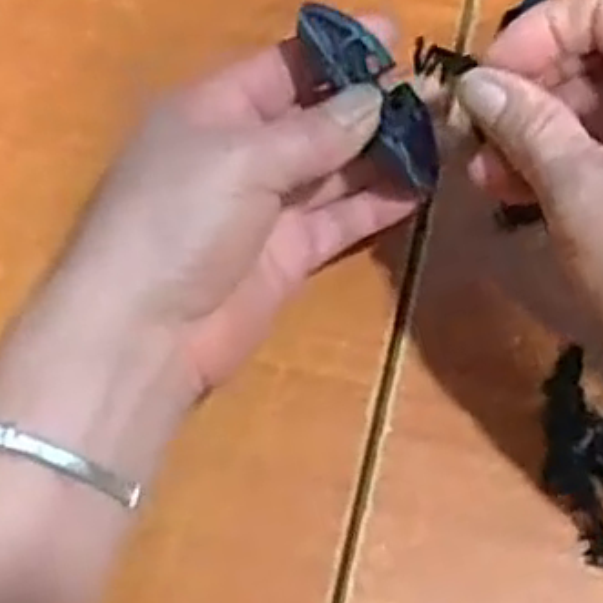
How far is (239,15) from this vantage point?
1.639ft

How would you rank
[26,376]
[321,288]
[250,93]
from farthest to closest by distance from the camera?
1. [321,288]
2. [250,93]
3. [26,376]

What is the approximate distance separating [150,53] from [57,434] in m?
0.214

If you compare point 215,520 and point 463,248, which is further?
point 463,248

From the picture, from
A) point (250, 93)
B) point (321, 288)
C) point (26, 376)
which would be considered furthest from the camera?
point (321, 288)

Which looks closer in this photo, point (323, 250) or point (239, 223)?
point (239, 223)

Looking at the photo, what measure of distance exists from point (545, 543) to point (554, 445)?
0.037 metres

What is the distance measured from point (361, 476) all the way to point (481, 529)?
0.150ft

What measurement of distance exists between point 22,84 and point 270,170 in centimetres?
16.8

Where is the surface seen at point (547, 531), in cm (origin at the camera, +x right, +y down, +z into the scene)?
(8.6, 8.0, 40.4)

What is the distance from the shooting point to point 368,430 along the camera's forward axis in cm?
41.8

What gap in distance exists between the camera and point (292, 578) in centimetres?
39.8

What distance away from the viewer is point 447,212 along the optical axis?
454 millimetres

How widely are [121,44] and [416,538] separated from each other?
0.779 ft

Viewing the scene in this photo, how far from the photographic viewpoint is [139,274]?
340mm

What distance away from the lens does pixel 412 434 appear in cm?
41.7

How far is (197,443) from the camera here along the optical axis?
41.9 centimetres

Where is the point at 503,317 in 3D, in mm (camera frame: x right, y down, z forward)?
(76, 6, 438)

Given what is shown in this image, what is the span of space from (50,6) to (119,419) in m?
0.229

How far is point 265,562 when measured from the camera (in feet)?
1.312

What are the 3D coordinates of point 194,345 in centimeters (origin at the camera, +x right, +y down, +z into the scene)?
(-3.2, 1.3, 35.8)

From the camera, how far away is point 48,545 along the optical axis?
0.324m

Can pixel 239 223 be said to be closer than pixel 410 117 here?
Yes
